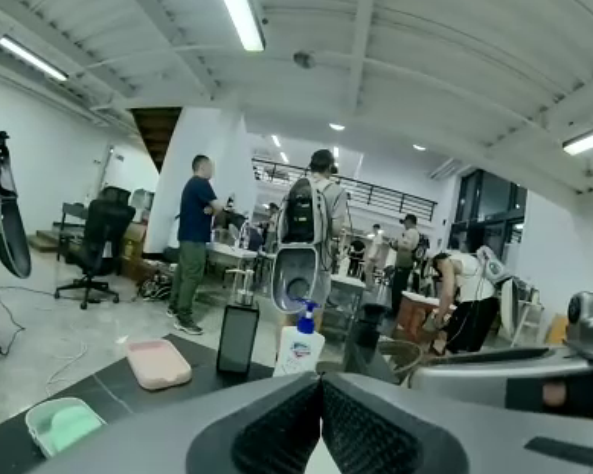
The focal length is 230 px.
1. Can you tell how far pixel (391, 333) is from the camera? No need to be exact.
8 ft
2. Which object, pixel (386, 118) or pixel (157, 84), has more distance to the camera?
pixel (157, 84)
3. How much extra depth does pixel (214, 270) have over pixel (105, 226)? No need to be exact.
4 ft
4. What's the distance to pixel (200, 98) from the camera position? No need to be exact.
10 ft
